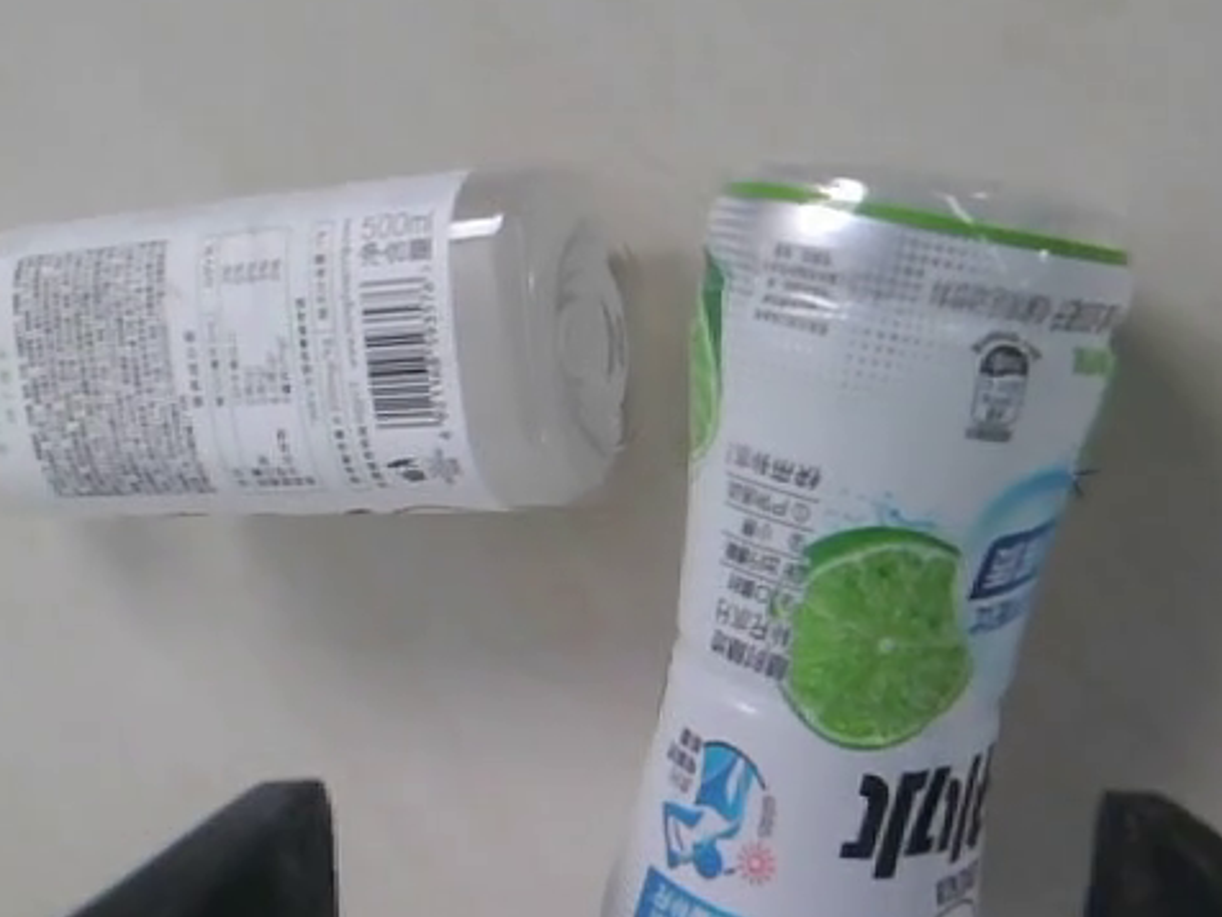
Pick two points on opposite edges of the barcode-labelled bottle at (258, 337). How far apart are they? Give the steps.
True span: about 5.6 cm
Edge pixels: (254, 199), (263, 509)
Span in pixels = sqrt((263 - 254)^2 + (509 - 199)^2) = 310 px
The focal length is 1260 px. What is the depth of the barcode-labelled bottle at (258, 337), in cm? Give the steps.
Distance from the camera = focal length * true span / span in pixels = 1260 * 5.6 / 310 = 22.8 cm
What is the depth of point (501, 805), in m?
0.298
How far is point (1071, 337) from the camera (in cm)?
18.6
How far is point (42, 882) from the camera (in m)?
0.356
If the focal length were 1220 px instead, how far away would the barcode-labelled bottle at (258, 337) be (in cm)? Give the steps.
Distance from the camera = focal length * true span / span in pixels = 1220 * 5.6 / 310 = 22.0 cm
